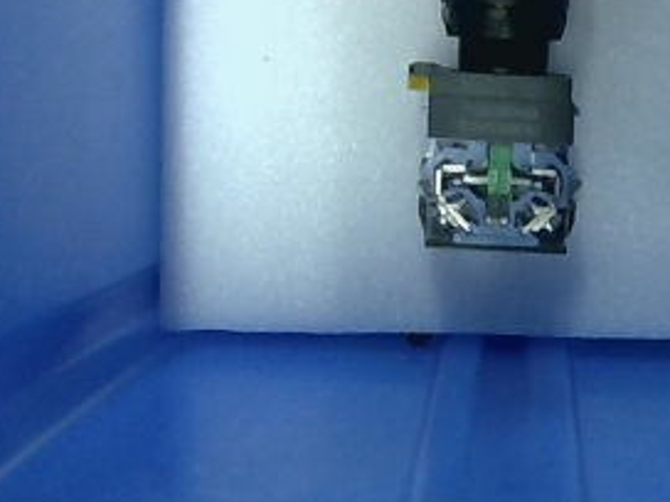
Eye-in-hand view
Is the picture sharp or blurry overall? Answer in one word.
Blurry

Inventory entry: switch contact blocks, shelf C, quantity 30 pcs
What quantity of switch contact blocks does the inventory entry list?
30 pcs

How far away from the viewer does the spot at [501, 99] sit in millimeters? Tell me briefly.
The spot at [501, 99] sits 247mm from the camera.

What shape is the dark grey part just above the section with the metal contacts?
It is roughly rectangular, like a block.

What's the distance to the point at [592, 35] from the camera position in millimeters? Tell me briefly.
The point at [592, 35] is at a depth of 271mm.

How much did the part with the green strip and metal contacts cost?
I can't tell its price from the photo.

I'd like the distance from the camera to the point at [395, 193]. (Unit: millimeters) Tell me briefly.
Measured from the camera, the point at [395, 193] is 285mm away.

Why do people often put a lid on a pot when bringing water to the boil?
The lid keeps heat in, so the water boils sooner.

